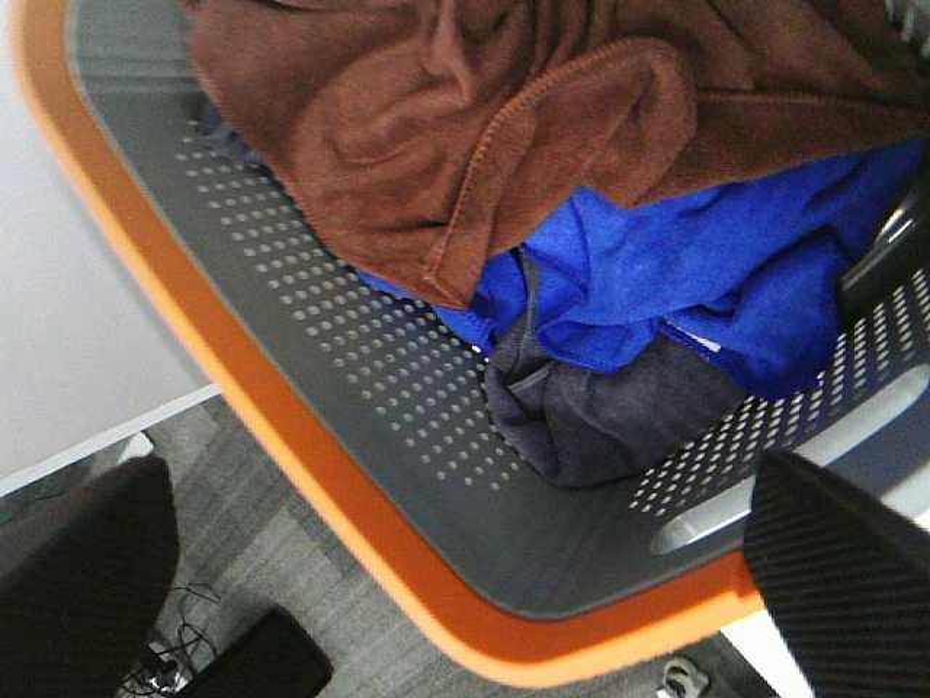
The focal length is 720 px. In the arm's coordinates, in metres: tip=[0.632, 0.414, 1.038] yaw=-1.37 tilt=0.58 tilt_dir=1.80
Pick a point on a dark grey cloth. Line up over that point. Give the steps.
Dark grey cloth: at (611, 415)
Where the gripper would land: (751, 235)
Gap right in the picture ≈ -0.048 m
Gap up in the picture ≈ -0.097 m
Picture right, in the arm's axes = (cos(yaw), sin(yaw)) = (cos(-1.37), sin(-1.37)) = (0.199, -0.980)
Picture up, in the arm's axes = (-sin(yaw), cos(yaw)) = (0.980, 0.199)
Move = gap right * picture right + gap up * picture up = -0.048 * (0.199, -0.980) + (-0.097) * (0.980, 0.199) = (-0.105, 0.028) m
Goal = tip + move = (0.632, 0.414) + (-0.105, 0.028) = (0.527, 0.442) m
Length of the move = sqrt((-0.105)^2 + 0.028^2) = 0.109 m
Lined up before moving (within 0.02 m)? 0.109 >= 0.02, so no
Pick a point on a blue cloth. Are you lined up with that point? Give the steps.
Blue cloth: at (698, 278)
Where the gripper would land: (751, 235)
Gap right in the picture ≈ -0.016 m
Gap up in the picture ≈ -0.020 m
Picture right, in the arm's axes = (cos(yaw), sin(yaw)) = (cos(-1.37), sin(-1.37)) = (0.199, -0.980)
Picture up, in the arm's axes = (-sin(yaw), cos(yaw)) = (0.980, 0.199)
Move = gap right * picture right + gap up * picture up = -0.016 * (0.199, -0.980) + (-0.020) * (0.980, 0.199) = (-0.023, 0.012) m
Goal = tip + move = (0.632, 0.414) + (-0.023, 0.012) = (0.609, 0.426) m
Length of the move = sqrt((-0.023)^2 + 0.012^2) = 0.026 m
Lined up (within 0.02 m)? 0.026 >= 0.02, so no
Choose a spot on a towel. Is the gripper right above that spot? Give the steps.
Towel: at (438, 131)
Where the gripper would land: (751, 235)
Gap right in the picture ≈ -0.146 m
Gap up in the picture ≈ 0.030 m
Picture right, in the arm's axes = (cos(yaw), sin(yaw)) = (cos(-1.37), sin(-1.37)) = (0.199, -0.980)
Picture up, in the arm's axes = (-sin(yaw), cos(yaw)) = (0.980, 0.199)
Move = gap right * picture right + gap up * picture up = -0.146 * (0.199, -0.980) + 0.030 * (0.980, 0.199) = (0.000, 0.149) m
Goal = tip + move = (0.632, 0.414) + (0.000, 0.149) = (0.632, 0.563) m
Length of the move = sqrt(0.000^2 + 0.149^2) = 0.149 m
Lined up (within 0.02 m)? 0.149 >= 0.02, so no
